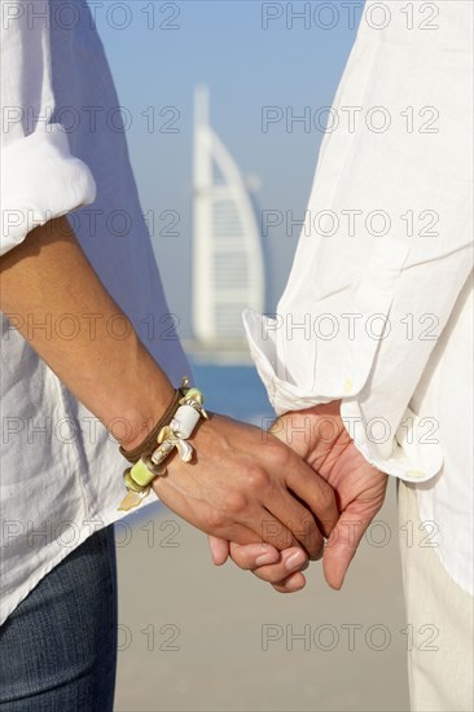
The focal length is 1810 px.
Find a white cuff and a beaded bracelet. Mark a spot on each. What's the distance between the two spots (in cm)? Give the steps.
White cuff: at (342, 386), depth: about 110.9 cm
Beaded bracelet: at (162, 444), depth: about 116.6 cm
Difference in the image plane: about 11.9 cm
Depth difference = 116.6 - 110.9 = 5.7 cm
Total distance = sqrt(difference in the image plane^2 + depth difference^2) = sqrt(11.9^2 + 5.7^2) = 13.2 cm
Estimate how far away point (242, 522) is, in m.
1.201
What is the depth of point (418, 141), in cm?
107.2
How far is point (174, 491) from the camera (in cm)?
118.9
